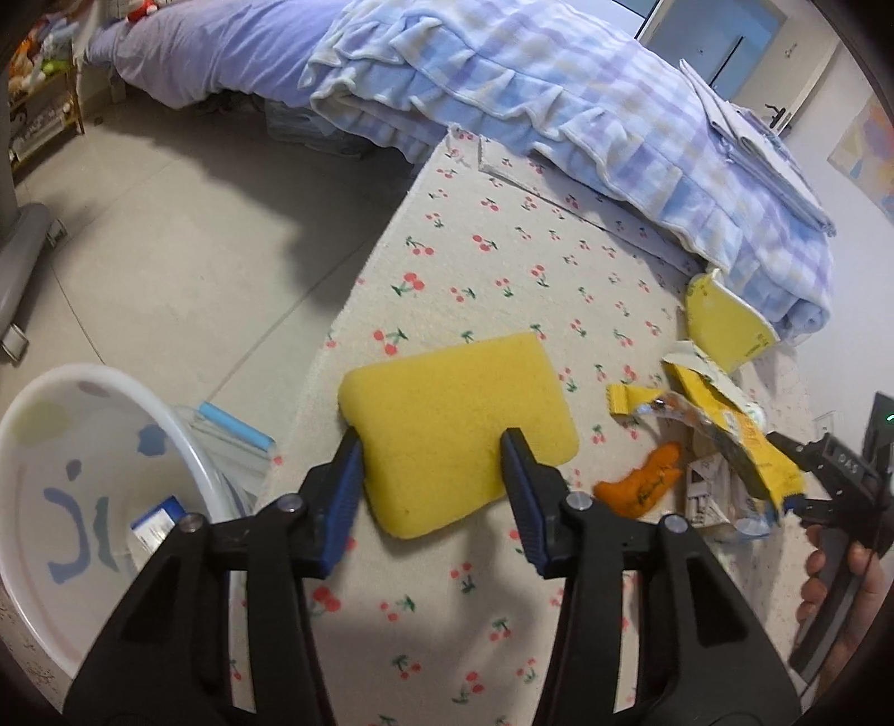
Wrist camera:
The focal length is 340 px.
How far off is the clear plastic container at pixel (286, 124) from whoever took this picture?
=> Close to 62.0 cm.
